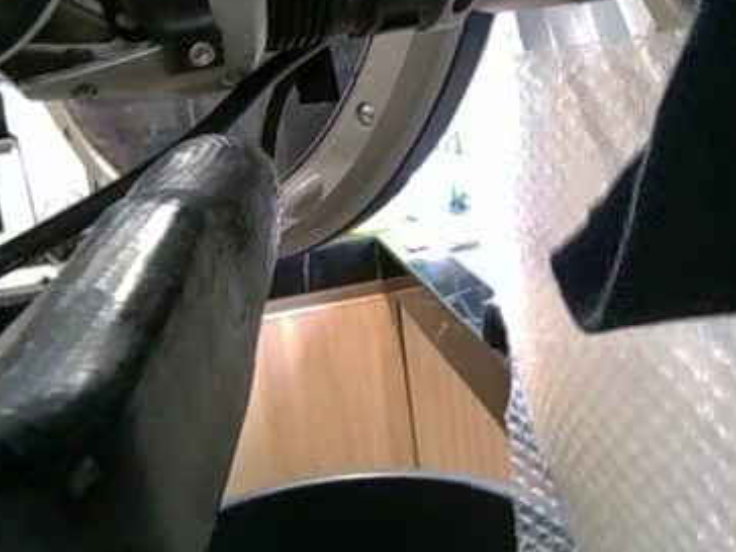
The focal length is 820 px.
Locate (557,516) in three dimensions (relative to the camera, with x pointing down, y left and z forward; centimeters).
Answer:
(8.5, -6.7, 29.1)

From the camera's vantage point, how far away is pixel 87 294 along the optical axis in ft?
0.23

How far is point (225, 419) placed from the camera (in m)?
0.08

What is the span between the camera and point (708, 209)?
0.10 m

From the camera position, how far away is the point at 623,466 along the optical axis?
0.25 meters

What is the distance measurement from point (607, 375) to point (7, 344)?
218 millimetres

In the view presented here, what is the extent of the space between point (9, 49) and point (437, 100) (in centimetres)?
22.2

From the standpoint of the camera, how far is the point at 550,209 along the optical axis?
0.874 ft

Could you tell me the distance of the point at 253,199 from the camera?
86 mm

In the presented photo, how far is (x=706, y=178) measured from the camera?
95 millimetres

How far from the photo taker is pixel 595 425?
26.5 cm

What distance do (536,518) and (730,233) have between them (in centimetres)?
23.0

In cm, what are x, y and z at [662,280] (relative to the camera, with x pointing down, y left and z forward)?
(0.1, -4.0, 10.7)

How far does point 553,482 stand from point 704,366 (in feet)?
0.28

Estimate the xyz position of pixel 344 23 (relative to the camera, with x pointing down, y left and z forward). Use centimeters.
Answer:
(-5.2, 0.5, 16.6)

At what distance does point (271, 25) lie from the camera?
0.16 metres
